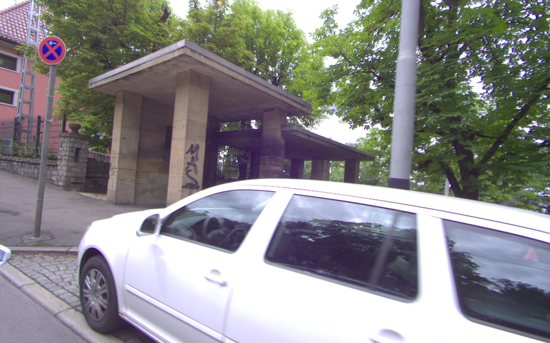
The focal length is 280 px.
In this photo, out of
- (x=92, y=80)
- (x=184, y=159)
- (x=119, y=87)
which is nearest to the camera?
(x=184, y=159)

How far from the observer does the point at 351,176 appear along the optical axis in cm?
1265

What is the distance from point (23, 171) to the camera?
1064 centimetres

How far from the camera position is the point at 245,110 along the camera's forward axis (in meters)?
8.67

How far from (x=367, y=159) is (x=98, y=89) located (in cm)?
1021

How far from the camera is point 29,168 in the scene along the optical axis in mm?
10506

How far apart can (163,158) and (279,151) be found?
144 inches

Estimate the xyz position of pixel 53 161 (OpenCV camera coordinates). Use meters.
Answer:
(-7.62, -0.60, 9.67)

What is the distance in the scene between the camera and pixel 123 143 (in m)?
7.66

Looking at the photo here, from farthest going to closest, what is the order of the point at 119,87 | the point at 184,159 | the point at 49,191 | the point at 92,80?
the point at 92,80
the point at 49,191
the point at 119,87
the point at 184,159

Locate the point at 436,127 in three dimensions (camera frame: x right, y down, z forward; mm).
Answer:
(4380, -1359, 7708)

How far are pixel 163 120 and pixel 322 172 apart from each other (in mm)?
5607

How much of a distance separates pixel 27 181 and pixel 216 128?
6.66 m

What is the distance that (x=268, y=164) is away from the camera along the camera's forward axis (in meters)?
8.11

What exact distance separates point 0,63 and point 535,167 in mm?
26062

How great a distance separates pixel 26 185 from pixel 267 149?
7.68 m

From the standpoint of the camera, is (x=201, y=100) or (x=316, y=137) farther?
(x=316, y=137)

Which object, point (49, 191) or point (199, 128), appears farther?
point (49, 191)

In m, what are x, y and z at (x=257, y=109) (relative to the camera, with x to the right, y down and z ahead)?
(-0.55, -2.01, 8.46)

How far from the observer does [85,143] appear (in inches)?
372

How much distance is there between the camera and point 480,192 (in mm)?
8490

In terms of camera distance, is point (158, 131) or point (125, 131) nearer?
point (125, 131)

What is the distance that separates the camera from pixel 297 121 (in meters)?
17.4
